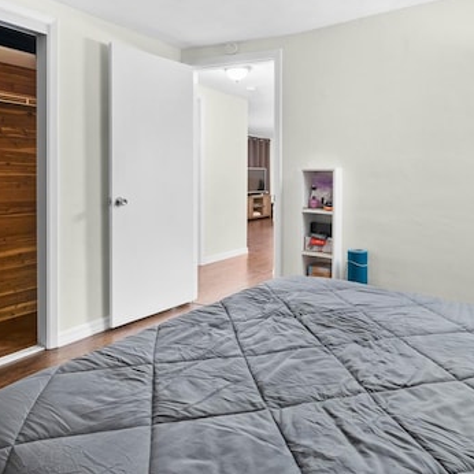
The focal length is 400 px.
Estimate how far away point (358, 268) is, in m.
3.03
